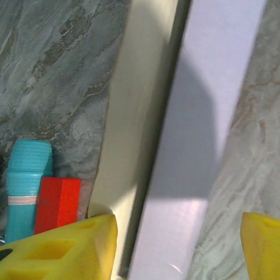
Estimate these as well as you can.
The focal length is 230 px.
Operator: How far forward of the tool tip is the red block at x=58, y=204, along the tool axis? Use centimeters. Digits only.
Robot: 11.3
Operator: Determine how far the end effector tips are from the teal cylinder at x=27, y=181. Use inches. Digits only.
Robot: 8.5
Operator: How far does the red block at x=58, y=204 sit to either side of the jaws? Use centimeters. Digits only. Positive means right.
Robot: -12.3
